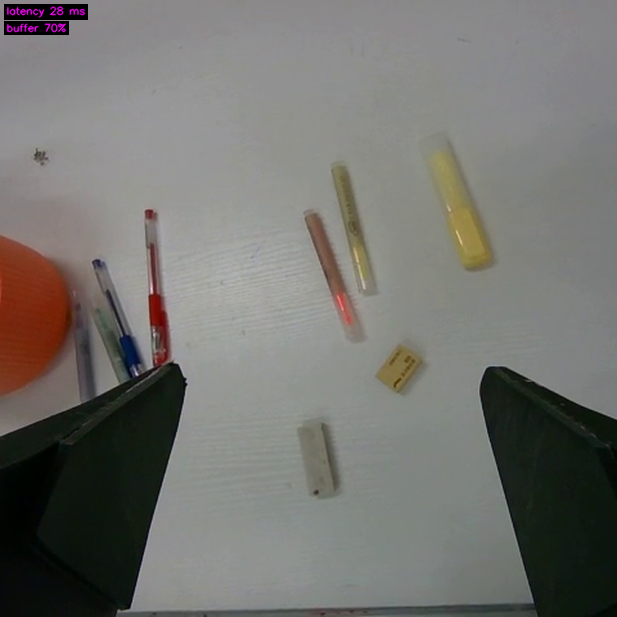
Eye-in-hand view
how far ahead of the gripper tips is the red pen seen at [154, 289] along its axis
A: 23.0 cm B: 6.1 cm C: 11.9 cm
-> A
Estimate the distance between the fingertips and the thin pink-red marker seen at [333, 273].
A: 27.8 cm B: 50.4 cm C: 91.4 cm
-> A
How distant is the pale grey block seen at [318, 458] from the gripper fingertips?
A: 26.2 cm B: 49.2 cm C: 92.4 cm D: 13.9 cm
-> A
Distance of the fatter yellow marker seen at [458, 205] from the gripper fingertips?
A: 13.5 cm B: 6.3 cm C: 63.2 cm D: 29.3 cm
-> D
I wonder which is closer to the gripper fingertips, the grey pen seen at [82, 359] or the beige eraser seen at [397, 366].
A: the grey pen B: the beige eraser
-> B
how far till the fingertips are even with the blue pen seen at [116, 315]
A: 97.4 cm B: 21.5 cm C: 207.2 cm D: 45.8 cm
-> B
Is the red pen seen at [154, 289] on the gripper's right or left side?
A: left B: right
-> A
